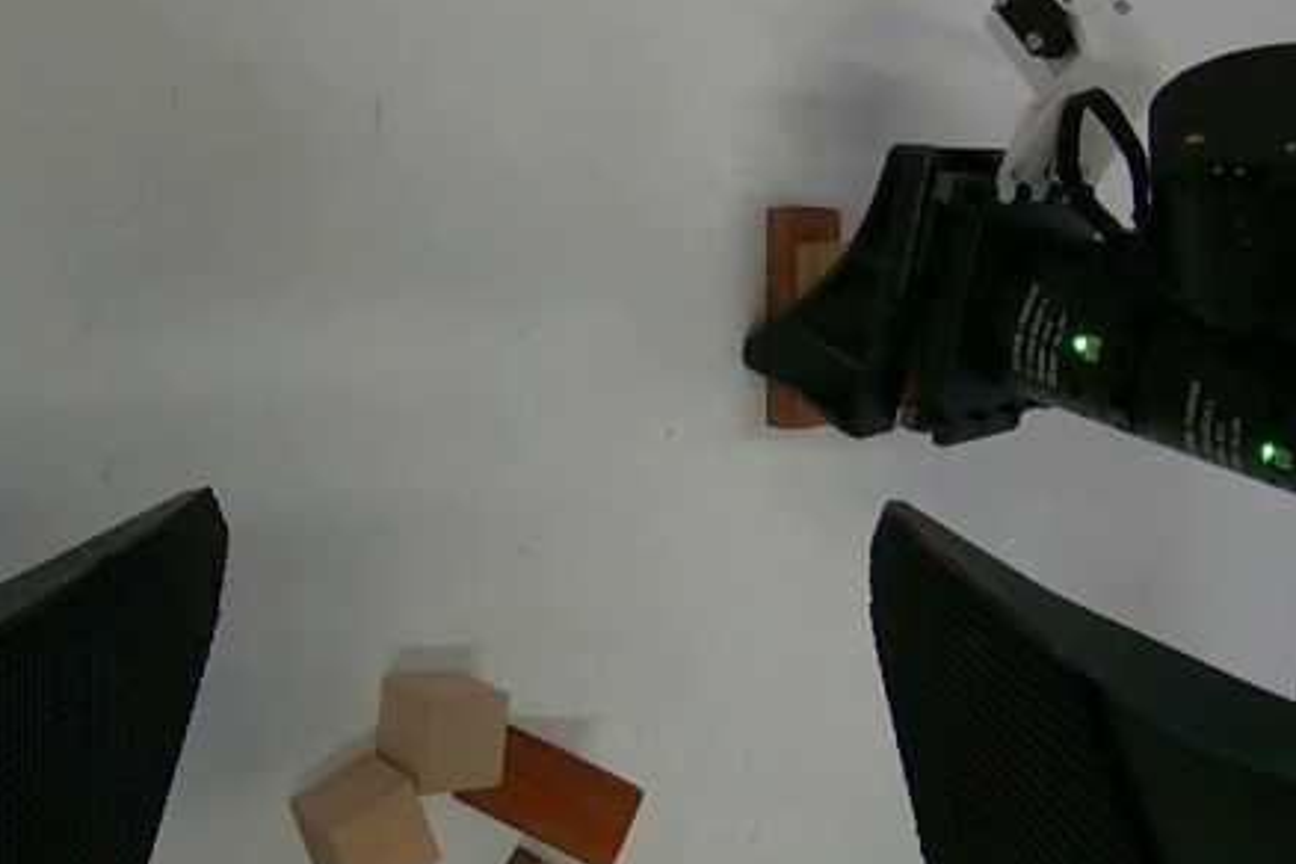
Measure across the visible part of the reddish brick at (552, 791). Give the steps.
Actual size ~ 3.1 cm
Endpoints: (529, 838), (572, 753)
Size in the image = sqrt((572 - 529)**2 + (838 - 753)**2) = 95 px
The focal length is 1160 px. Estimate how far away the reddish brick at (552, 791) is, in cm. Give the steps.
Distance from the camera = focal length * actual size / size in the image = 1160 * 3.1 / 95 = 37.9 cm
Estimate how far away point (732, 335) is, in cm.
46.2
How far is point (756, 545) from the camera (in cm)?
47.5
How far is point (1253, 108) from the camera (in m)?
0.28
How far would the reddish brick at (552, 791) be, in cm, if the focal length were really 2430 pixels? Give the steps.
Distance from the camera = focal length * actual size / size in the image = 2430 * 3.1 / 95 = 79.3 cm
